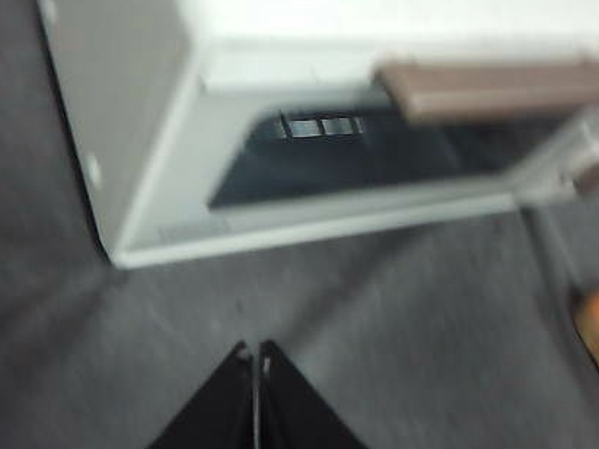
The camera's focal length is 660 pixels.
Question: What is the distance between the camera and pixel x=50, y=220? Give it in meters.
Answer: 0.384 m

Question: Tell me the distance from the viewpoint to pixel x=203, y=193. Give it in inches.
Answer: 12.5 in

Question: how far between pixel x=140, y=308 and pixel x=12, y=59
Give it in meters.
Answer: 0.198 m

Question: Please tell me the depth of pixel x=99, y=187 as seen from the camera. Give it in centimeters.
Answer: 34.2 cm

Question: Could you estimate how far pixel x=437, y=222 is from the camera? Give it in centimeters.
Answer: 51.2 cm

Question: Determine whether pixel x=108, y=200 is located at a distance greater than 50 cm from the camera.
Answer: no

